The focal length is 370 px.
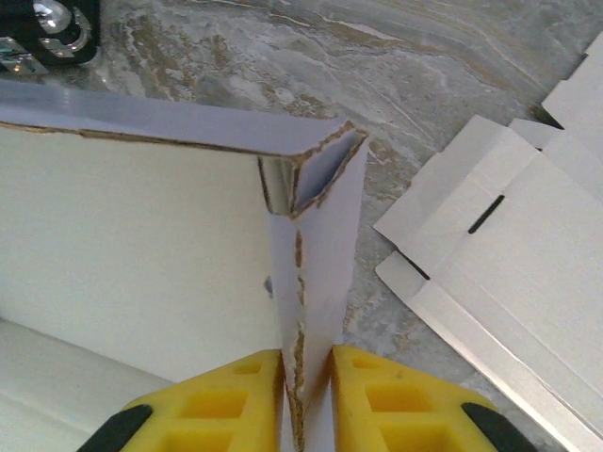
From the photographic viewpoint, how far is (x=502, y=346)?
26.8 cm

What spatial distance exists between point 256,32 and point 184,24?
0.063 meters

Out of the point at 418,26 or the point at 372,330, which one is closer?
the point at 372,330

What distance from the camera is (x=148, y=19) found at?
313 mm

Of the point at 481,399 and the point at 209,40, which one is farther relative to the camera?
the point at 209,40

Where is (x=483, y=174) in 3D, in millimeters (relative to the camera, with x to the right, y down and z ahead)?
(137, -39, 278)

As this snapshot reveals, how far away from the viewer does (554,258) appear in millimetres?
270

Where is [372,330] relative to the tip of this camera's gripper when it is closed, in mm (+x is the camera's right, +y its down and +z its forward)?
(51, 43, 183)

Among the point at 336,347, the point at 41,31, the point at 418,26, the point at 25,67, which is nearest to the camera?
the point at 336,347

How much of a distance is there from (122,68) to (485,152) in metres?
0.302

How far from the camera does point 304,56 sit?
0.311 m

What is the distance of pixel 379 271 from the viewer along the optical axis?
0.282 meters

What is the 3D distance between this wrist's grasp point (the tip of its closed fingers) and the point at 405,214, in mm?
212

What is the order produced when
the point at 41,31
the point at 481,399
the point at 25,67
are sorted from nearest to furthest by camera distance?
the point at 481,399, the point at 41,31, the point at 25,67

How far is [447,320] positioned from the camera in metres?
0.271

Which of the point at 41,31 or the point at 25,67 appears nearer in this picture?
the point at 41,31

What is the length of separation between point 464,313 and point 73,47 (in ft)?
1.141

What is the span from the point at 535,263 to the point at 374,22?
9.37 inches

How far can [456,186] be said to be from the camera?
10.99 inches

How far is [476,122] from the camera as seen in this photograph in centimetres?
29.4

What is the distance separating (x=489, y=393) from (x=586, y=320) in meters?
0.091

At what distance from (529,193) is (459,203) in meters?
0.052

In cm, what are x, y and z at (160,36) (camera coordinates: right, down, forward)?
(-12.1, -16.2, 31.1)

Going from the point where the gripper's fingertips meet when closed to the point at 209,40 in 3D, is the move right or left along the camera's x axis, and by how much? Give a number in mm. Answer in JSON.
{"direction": "left", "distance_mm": 80}

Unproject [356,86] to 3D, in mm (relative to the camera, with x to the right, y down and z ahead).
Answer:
(45, -118, 308)

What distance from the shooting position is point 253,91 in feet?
1.000

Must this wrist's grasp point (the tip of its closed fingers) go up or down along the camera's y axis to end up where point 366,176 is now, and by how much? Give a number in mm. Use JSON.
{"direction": "up", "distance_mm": 76}
